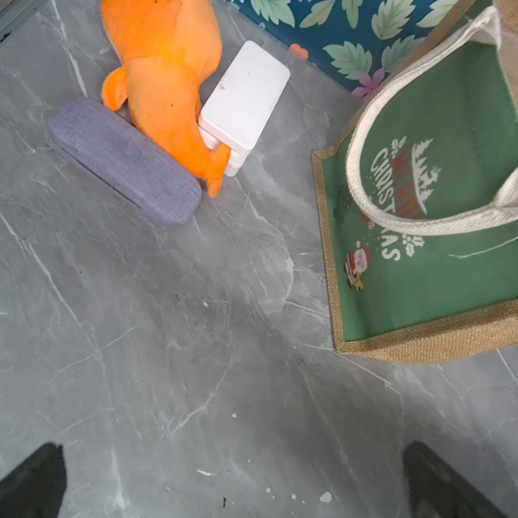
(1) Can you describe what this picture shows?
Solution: A grey marble-patterned surface holds an orange plush toy, a grey-purple fabric case, a white box-like object and a green Christmas bag with tan edges, with a blue leafy-patterned item at the top and dark gripper tips at the bottom corners.
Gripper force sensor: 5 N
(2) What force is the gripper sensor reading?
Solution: 5 N
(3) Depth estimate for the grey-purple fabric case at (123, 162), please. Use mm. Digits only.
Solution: 329
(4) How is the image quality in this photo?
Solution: The scene is evenly lit but looks a little soft and lacking in fine detail.
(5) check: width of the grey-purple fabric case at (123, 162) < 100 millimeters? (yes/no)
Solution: Yes
